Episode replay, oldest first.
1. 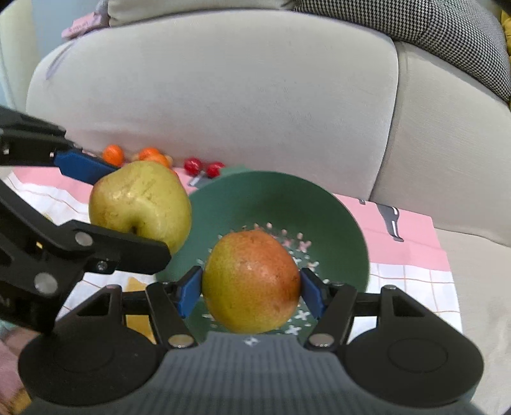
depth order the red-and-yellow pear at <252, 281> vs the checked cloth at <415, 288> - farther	checked cloth
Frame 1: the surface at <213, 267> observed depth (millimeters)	127
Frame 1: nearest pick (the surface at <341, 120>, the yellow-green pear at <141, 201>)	yellow-green pear at <141, 201>
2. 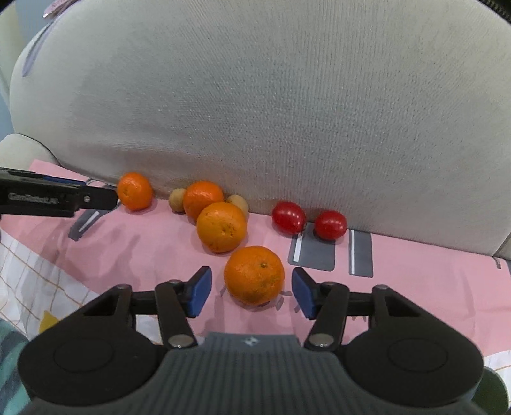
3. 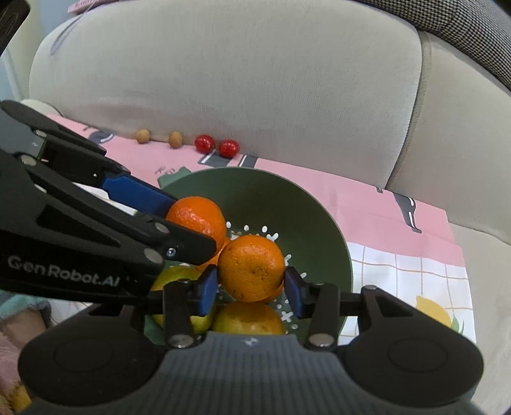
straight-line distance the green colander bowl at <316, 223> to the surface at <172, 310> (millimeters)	158
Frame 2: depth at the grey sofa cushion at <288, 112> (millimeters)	181
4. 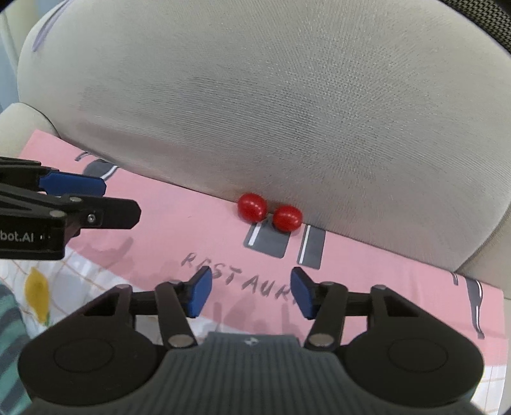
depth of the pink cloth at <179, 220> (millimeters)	259
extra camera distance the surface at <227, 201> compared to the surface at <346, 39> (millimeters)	133
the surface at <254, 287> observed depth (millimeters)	217
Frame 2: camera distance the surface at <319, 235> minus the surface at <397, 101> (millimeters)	79
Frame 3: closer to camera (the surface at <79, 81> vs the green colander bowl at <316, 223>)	green colander bowl at <316, 223>
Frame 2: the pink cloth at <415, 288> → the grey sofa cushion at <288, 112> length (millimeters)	198
